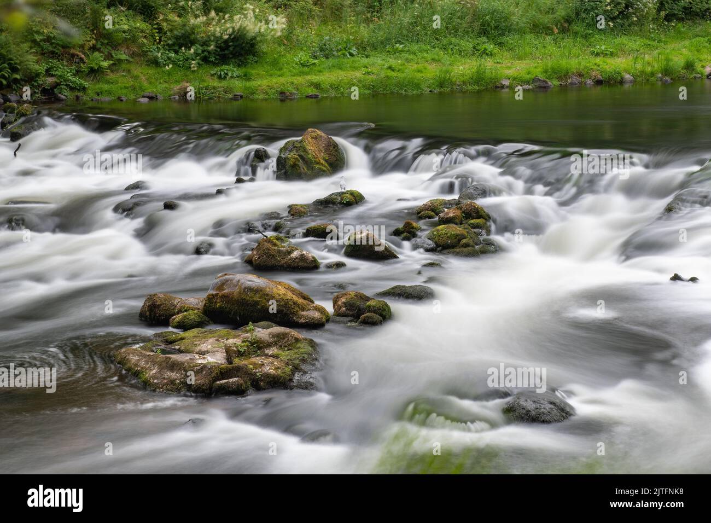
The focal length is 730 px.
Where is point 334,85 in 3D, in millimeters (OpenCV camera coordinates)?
(-723, -6057, 24969)

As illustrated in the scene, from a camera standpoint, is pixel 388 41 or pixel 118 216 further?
pixel 388 41

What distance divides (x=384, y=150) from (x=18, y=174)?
796cm

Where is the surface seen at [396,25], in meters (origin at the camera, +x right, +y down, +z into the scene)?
(1.58, -9.15, 28.20)

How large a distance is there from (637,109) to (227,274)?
46.0 feet

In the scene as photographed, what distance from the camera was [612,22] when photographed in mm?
29359

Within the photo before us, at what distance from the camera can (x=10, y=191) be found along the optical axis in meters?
14.4

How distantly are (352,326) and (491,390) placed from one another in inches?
71.1

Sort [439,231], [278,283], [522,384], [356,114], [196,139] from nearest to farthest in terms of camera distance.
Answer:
[522,384] < [278,283] < [439,231] < [196,139] < [356,114]

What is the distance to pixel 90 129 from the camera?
1833cm

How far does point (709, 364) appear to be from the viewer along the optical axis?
633 cm

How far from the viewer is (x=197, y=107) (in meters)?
21.9

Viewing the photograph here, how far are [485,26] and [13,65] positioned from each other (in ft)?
56.2

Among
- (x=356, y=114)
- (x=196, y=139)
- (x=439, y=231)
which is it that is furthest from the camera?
(x=356, y=114)

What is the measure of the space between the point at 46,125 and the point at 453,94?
41.3 feet

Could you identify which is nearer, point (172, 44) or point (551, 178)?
point (551, 178)

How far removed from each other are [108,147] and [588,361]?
1371 centimetres

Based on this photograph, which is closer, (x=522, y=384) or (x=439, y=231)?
(x=522, y=384)

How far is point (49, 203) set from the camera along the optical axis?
13.1 m

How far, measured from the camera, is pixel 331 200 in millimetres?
12250

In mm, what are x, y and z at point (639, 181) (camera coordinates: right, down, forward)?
(4616, -1293, 11812)

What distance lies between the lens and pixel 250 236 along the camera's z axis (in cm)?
1073

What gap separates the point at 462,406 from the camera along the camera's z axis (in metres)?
5.63
